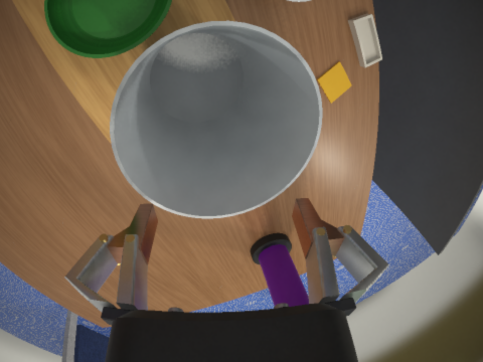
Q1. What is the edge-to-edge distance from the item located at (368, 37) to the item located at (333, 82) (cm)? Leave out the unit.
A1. 3.1

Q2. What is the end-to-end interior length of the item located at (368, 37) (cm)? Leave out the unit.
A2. 6.5

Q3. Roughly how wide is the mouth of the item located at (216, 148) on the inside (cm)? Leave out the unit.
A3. 11.9

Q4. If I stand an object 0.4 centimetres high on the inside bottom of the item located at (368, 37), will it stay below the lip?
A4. Yes

